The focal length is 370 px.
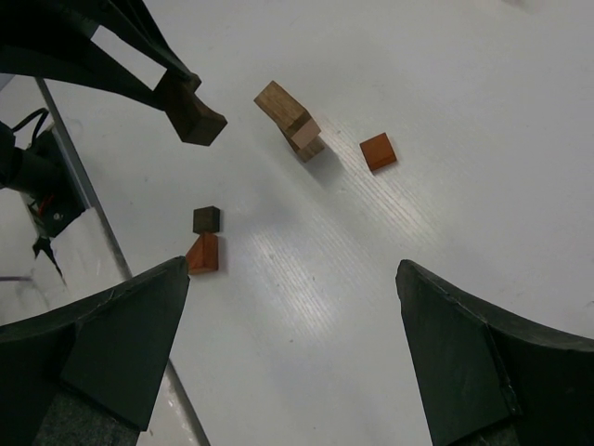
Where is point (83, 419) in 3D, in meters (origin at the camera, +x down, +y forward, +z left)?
(0.045, 0.082, 0.050)

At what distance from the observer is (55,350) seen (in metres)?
0.072

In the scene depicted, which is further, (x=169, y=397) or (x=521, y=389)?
(x=169, y=397)

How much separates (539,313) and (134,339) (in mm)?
322

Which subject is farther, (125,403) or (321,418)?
(321,418)

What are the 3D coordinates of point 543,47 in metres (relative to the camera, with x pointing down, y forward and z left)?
(-0.172, 0.359, -0.237)

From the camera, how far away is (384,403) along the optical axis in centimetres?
33.1

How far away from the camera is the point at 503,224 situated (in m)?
0.332

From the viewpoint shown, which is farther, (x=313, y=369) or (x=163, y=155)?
(x=163, y=155)

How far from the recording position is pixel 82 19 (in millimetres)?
267

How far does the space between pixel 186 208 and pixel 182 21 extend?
0.318 metres

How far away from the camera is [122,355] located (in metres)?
0.097

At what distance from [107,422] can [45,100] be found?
75.0 centimetres

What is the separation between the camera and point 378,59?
42.5 centimetres

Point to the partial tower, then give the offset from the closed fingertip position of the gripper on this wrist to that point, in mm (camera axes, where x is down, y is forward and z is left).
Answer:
[293,123], offset (-114, 207, 5)

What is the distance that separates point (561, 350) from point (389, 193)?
33.1cm

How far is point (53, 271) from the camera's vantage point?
21.14 inches

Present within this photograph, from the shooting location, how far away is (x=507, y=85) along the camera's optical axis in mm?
363
